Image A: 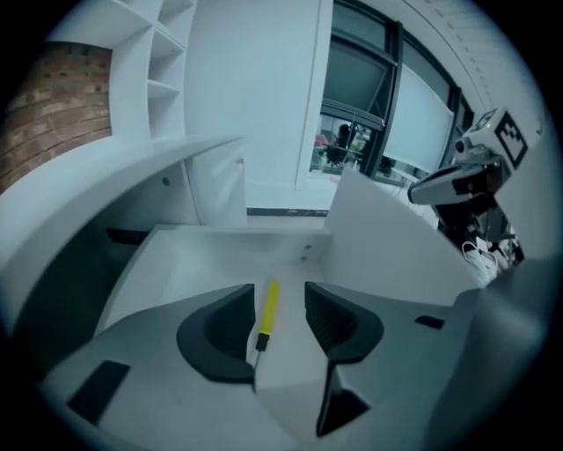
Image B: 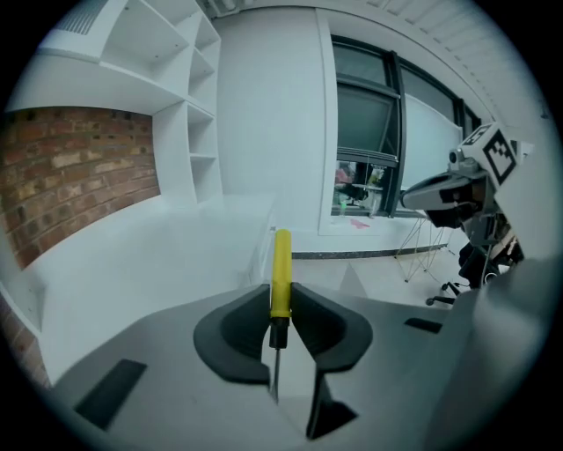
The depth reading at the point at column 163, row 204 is 546 mm.
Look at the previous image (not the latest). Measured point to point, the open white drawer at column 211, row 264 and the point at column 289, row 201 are 1033 mm apart.
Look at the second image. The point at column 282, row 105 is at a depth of 803 mm.
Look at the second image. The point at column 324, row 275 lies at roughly 1124 mm from the camera.
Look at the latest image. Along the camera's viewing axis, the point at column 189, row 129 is 624 mm out.
